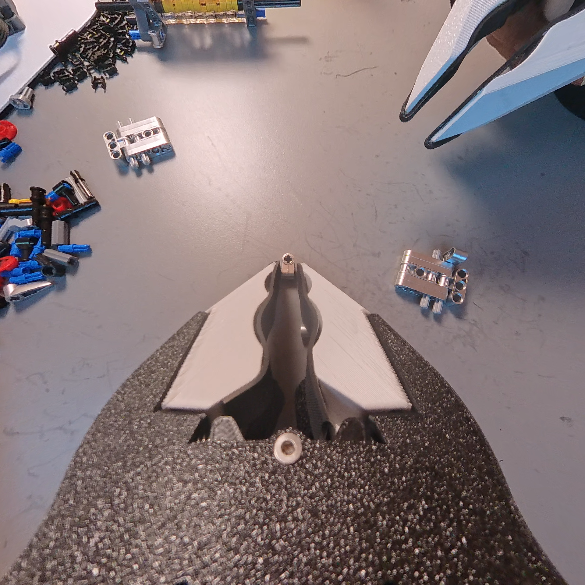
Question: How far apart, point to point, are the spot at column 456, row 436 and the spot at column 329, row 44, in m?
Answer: 0.276 m

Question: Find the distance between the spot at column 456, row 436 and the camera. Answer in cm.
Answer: 5.8 cm

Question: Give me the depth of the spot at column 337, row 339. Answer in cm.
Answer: 8.4 cm

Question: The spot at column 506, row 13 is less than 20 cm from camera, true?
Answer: yes

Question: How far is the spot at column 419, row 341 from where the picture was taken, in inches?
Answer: 5.8 in

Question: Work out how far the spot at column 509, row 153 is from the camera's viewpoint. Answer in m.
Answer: 0.179 m

